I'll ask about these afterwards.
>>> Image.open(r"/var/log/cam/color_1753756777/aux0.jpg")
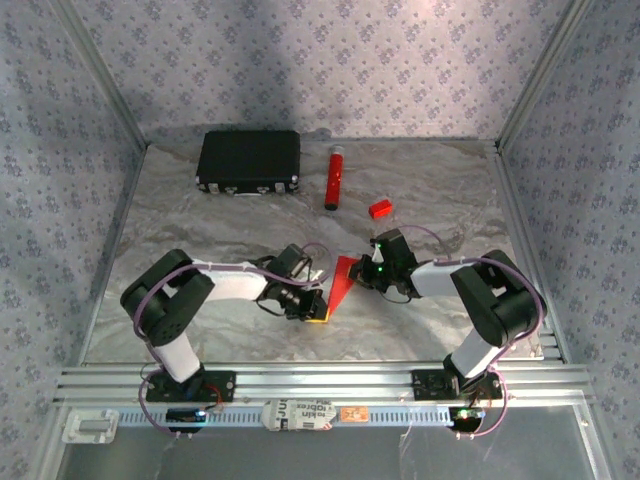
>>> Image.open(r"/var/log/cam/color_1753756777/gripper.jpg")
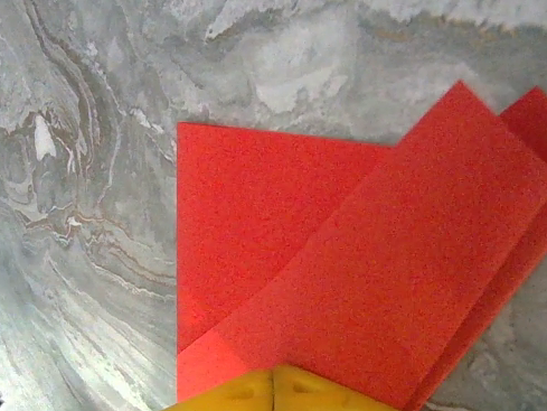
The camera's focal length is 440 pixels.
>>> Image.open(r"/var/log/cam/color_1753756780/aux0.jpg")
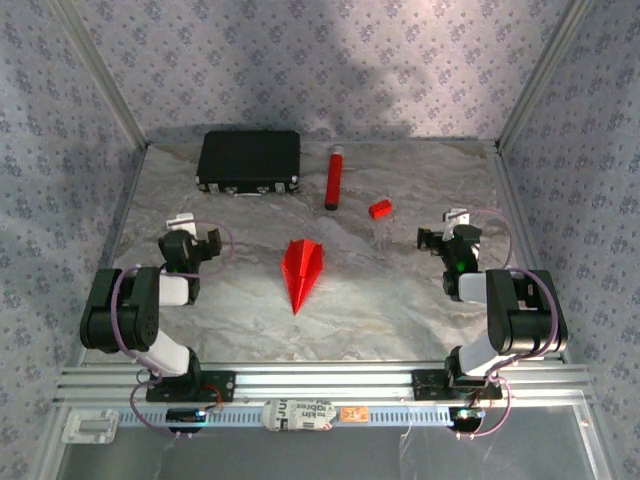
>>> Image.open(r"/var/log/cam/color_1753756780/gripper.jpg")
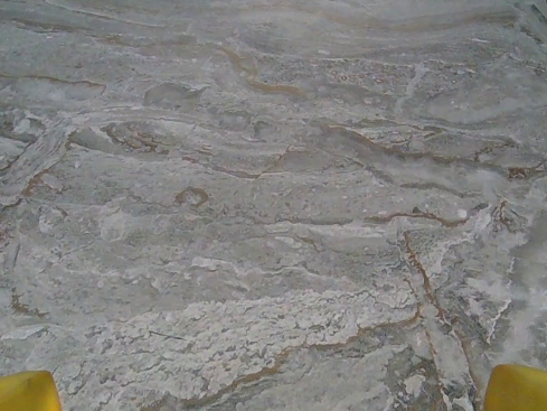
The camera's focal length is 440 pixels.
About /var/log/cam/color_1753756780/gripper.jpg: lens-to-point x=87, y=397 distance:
0.144 m.
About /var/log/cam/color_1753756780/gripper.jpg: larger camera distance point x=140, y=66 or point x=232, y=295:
Point x=140, y=66.
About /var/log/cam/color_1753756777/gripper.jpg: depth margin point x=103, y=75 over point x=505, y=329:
0.070 m.
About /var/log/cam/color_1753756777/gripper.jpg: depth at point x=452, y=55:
0.061 m.
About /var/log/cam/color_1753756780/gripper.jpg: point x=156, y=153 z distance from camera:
0.217 m.
